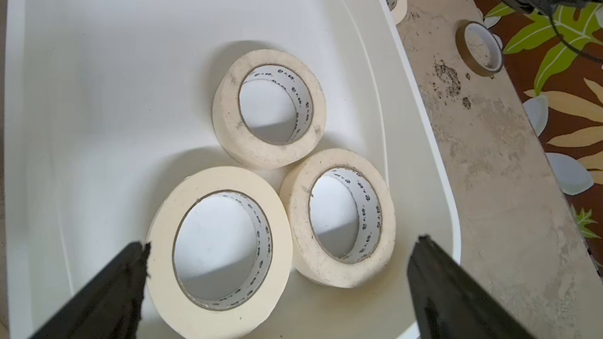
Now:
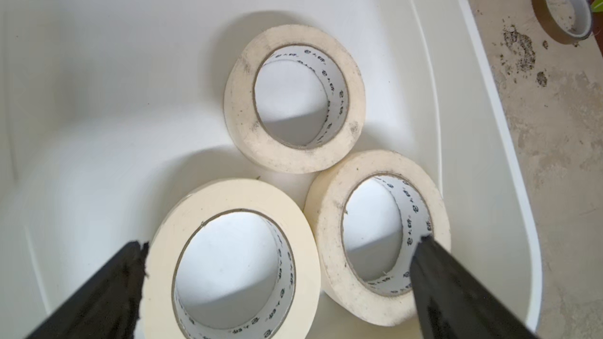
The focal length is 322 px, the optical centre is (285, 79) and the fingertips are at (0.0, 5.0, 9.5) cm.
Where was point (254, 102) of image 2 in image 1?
[238, 107]
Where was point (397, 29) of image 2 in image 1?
[350, 58]
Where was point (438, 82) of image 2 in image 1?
[381, 97]
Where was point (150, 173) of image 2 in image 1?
[151, 165]
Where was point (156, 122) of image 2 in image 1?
[157, 125]
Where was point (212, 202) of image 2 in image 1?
[205, 183]
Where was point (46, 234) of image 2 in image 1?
[69, 212]
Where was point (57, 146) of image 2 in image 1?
[79, 140]
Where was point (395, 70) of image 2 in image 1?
[349, 90]
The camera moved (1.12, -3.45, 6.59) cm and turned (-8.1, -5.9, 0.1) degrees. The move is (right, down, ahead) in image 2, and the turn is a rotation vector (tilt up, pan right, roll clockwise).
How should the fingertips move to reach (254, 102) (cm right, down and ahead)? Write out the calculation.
Same point in image 1: (238, 107)
Lens distortion: small
Corrected for the turn = (238, 107) rotated by (8.1, 5.9, -0.1) degrees = (272, 61)
Disparity in y = 61 − 102 = -41 px
Pixels from centre = 61 − 79 = -18 px
Depth = (focal length × move down − pixels from centre × move ahead) ÷ disparity = (322 × (-3.45) − (-18) × 6.59) ÷ (-41) = (-1110.9 − (-118.62)) ÷ (-41) = -992.28 ÷ (-41) = 24.2 cm
Right of the camera = (x − centre x) × depth ÷ focal length = (254 − 285) × 24.2 ÷ 322 = -2.3 cm
Down from the camera = (y − centre y) × depth ÷ focal length = (102 − 79) × 24.2 ÷ 322 = 1.7 cm
Offset = (right, down, depth) − fingertips = (-2.3, 1.7, 24.2) − (0.0, 5.0, 9.5) = (-2.3, -3.3, 14.7) cm
Would closing now pinch that exact spot? no
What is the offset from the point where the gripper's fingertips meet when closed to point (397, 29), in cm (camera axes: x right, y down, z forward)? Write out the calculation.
Same point in image 1: (350, 58)
Lens distortion: small, but non-square pixels can throw off triangulation
Depth ≈ 31.3 cm
Right of the camera ≈ 10.9 cm
Down from the camera ≈ -4.5 cm
Offset = (right, down, depth) − fingertips = (10.9, -4.5, 31.3) − (0.0, 5.0, 9.5) = (10.9, -9.5, 21.8) cm
Would closing now pinch that exact spot? no
